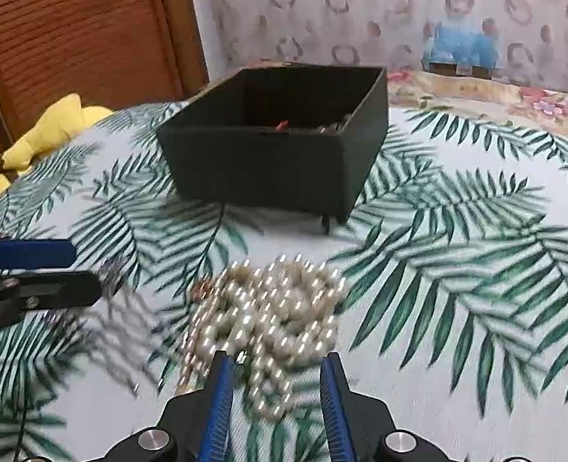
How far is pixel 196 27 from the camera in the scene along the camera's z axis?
2.159 meters

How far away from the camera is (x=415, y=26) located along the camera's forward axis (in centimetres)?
179.4

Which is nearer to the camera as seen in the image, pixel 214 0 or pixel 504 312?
pixel 504 312

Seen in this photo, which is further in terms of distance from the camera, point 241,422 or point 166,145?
point 166,145

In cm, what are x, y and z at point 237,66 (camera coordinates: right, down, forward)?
(-28.4, -103.0, 233.7)

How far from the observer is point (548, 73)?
156.6 cm

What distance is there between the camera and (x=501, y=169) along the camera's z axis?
0.254 metres

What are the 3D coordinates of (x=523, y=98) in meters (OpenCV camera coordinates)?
(0.797, -0.459, 1.107)

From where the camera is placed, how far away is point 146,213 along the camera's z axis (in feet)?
0.912

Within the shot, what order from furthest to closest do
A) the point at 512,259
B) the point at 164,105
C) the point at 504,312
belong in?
the point at 164,105
the point at 512,259
the point at 504,312

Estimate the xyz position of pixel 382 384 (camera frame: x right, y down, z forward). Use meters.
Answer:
(0.040, 0.061, 0.147)

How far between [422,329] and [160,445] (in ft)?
0.421

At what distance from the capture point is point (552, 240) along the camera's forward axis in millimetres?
193

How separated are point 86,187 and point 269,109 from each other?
0.180 meters

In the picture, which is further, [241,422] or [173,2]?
[173,2]

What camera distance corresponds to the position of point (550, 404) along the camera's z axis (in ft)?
0.403

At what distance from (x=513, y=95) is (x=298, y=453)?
1.375 meters

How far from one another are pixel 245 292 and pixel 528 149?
0.829ft

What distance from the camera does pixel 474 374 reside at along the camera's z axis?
142mm

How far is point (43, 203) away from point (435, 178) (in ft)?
1.115

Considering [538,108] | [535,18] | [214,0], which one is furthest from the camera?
[214,0]

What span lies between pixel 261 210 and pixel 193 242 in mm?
48

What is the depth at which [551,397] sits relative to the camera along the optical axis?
12.5 cm
